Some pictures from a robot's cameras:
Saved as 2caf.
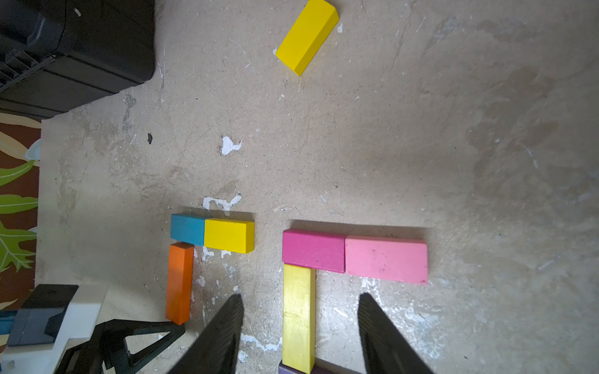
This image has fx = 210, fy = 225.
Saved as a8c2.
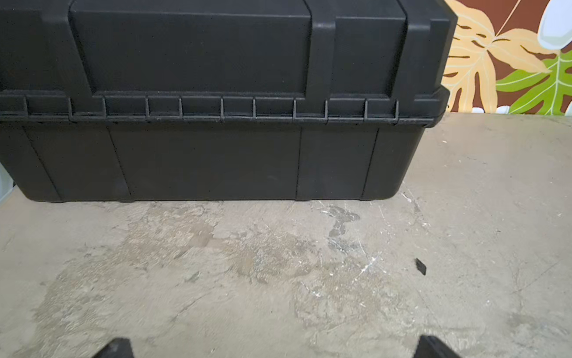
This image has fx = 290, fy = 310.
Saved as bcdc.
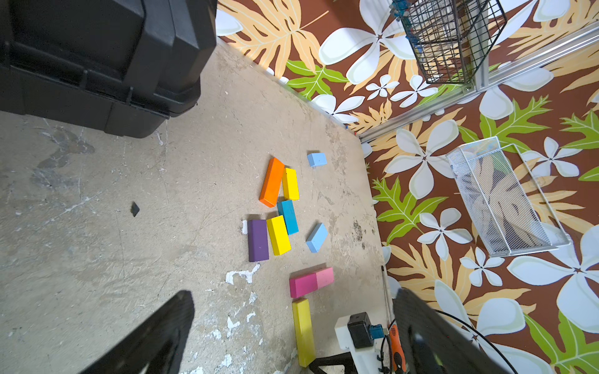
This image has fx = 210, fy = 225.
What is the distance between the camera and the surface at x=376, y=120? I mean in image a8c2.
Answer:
Somewhere near 240 millimetres.
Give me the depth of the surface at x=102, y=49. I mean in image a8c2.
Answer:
Somewhere near 210 millimetres.
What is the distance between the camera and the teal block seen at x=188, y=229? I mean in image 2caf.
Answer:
I'd say 257 millimetres.
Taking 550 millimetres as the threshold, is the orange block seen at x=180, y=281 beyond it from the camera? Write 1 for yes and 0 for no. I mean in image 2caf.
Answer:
0
